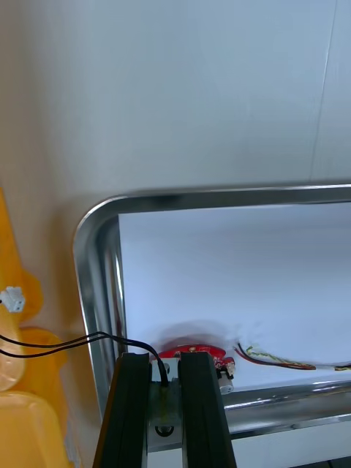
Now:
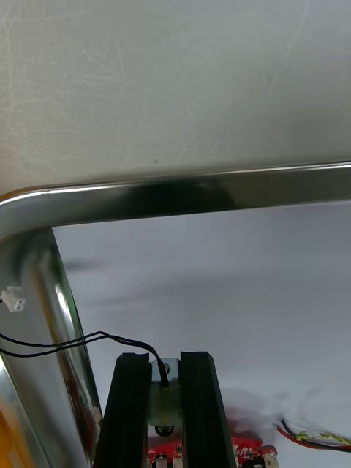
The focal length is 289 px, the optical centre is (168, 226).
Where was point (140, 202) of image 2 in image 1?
[168, 201]
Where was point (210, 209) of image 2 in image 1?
[200, 206]
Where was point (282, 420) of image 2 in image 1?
[238, 343]
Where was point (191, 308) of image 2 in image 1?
[186, 265]
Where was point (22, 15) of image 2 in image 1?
[112, 110]
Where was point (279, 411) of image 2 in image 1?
[236, 336]
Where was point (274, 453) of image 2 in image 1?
[233, 363]
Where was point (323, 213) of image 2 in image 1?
[258, 211]
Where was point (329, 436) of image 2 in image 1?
[267, 356]
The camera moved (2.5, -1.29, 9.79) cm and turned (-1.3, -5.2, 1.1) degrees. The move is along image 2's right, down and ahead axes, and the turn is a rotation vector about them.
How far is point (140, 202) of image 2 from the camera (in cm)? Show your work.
Match in image 1: (168, 201)
Lens distortion: small
With the camera's turn undone = (168, 201) rotated by (1.3, 5.2, -1.1) degrees = (194, 194)
Shift in x = 194 - 140 = 54 px
Pixels from centre = 194 - 168 = 26 px
Depth = (focal length * move right - pixels from centre * move ahead) / shift = (289 * 2.5 - 26 * 9.79) / 54 = (722.5 - 254.54) / 54 = 467.96 / 54 = 8.7 cm
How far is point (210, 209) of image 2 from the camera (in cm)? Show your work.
Match in image 1: (200, 206)
Lens distortion: small
With the camera's turn undone = (200, 206) rotated by (1.3, 5.2, -1.1) degrees = (227, 198)
Shift in x = 227 - 210 = 17 px
Pixels from centre = 227 - 168 = 59 px
Depth = (focal length * move right - pixels from centre * move ahead) / shift = (289 * 2.5 - 59 * 9.79) / 17 = (722.5 - 577.61) / 17 = 144.89 / 17 = 8.5 cm
